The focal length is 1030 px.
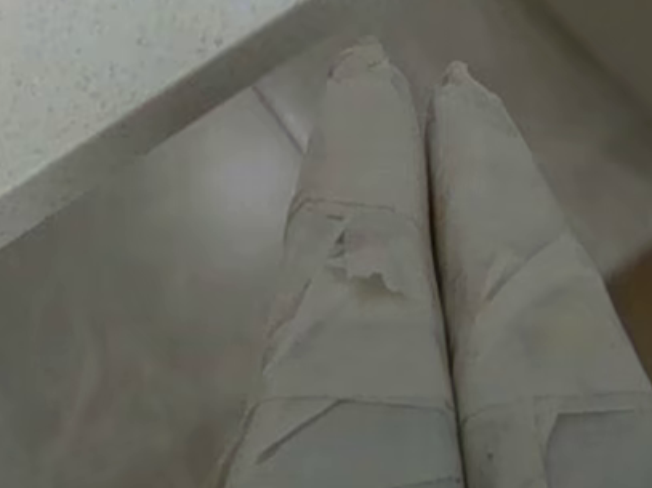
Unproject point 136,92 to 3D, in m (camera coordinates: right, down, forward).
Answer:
(-0.090, -0.073, 0.490)

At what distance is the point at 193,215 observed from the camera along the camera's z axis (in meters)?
1.410

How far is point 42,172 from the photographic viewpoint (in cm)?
48.7

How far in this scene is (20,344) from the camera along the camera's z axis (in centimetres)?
138.2

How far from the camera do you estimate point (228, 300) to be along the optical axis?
1373mm

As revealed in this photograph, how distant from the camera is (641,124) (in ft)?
4.471

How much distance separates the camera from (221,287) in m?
1.379

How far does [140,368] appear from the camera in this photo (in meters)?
1.360

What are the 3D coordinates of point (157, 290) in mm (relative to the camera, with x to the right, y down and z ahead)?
(-223, 60, 1385)

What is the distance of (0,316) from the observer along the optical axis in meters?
1.397

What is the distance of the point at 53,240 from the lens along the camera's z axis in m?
1.419
